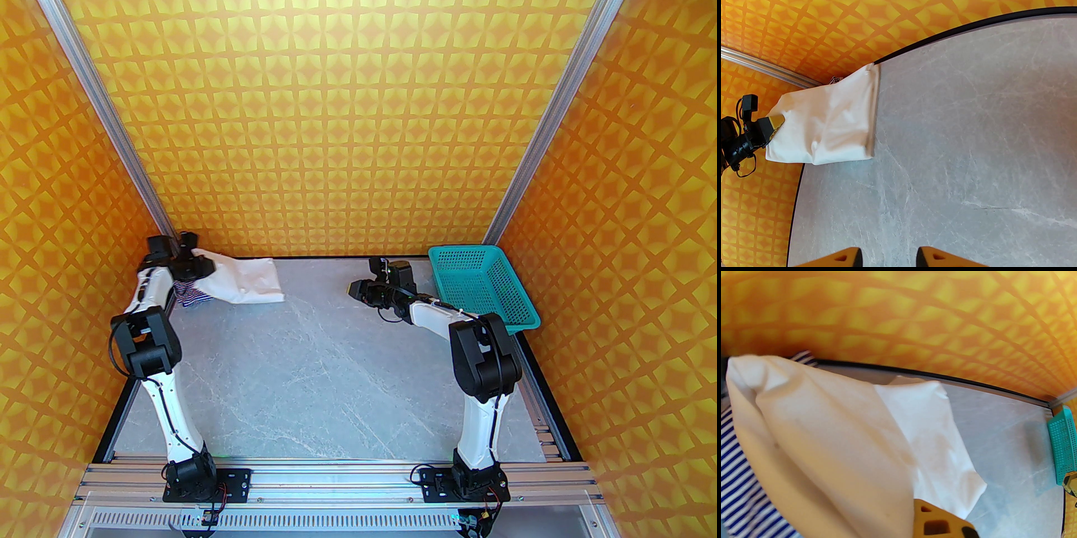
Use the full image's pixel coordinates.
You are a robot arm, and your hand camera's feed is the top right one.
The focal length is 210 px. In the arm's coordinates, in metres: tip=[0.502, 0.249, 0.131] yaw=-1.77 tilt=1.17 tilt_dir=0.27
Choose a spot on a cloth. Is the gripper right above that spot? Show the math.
Cloth: at (830, 123)
Going straight down, the gripper lands at: (979, 237)
Error right in the picture ≈ -0.280 m
Error up in the picture ≈ 0.260 m
Picture right, in the arm's axes = (cos(yaw), sin(yaw)) = (cos(-1.77), sin(-1.77)) = (-0.198, -0.980)
Picture up, in the arm's axes = (-sin(yaw), cos(yaw)) = (0.980, -0.198)
Move = error right × picture right + error up × picture up = -0.280 × (-0.198, -0.980) + 0.260 × (0.980, -0.198) = (0.310, 0.223) m
New position = tip + move = (0.502, 0.249) + (0.310, 0.223) = (0.812, 0.472) m
Length of the move = √(0.310² + 0.223²) = 0.382 m
Lined up (within 0.02 m)? 0.382 ≥ 0.02, so no
